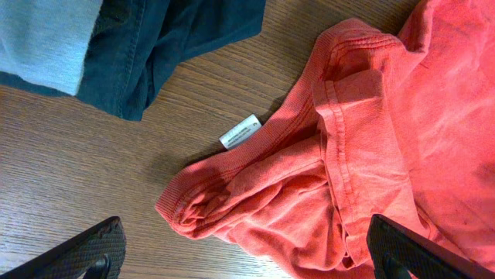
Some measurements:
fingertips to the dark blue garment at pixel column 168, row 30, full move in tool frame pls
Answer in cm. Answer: left 4.6, up 6.5 and forward 8.7
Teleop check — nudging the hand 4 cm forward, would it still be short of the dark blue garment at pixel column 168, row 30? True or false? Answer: true
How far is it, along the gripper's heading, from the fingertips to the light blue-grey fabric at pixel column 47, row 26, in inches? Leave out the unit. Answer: 1.5
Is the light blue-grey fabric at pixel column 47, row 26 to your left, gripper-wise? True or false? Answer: true
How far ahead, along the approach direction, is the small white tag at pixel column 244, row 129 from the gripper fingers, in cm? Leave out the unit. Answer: 11.0
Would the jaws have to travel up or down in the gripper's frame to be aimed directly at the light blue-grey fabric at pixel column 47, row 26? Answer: up
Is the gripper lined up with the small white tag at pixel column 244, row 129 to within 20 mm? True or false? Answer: true
